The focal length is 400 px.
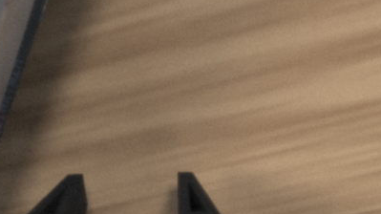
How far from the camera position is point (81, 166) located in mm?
98

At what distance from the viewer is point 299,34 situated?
8.2 centimetres

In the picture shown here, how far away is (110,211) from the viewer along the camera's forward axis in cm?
10.7

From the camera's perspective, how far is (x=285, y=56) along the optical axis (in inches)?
3.31

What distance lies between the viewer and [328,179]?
103 millimetres

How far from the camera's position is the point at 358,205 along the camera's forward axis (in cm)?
10.8

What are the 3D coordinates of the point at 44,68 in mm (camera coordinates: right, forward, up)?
(-31, 84, 8)

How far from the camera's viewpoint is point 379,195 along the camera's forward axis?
4.17 inches

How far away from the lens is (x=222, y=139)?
95mm

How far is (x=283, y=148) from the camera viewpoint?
0.318 feet

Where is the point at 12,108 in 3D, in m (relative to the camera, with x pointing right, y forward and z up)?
(-0.040, 0.089, 0.000)
